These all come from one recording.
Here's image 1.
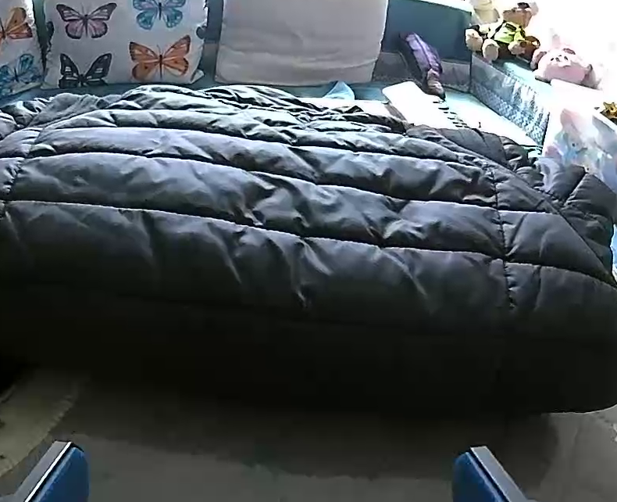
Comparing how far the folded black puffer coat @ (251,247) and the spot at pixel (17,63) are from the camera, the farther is the spot at pixel (17,63).
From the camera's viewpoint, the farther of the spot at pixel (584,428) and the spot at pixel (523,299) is the spot at pixel (584,428).
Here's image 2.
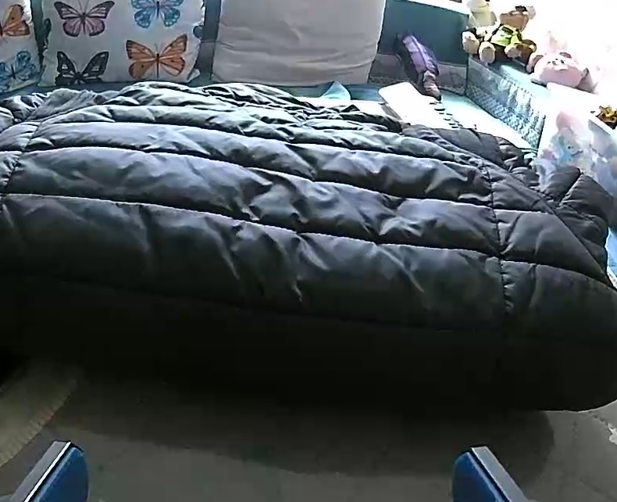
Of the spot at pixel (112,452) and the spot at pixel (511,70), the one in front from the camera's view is the spot at pixel (112,452).
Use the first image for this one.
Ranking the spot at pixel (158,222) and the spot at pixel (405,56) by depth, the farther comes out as the spot at pixel (405,56).
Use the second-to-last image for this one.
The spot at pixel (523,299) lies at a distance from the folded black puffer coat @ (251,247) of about 13.0 centimeters.
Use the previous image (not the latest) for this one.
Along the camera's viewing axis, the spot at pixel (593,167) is 126.2 centimeters out.
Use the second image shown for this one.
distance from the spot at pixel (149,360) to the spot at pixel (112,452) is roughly 5.1 centimeters
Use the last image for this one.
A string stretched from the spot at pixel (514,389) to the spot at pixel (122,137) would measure 25.4 centimeters.
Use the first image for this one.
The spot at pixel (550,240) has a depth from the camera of 23.8 centimeters.
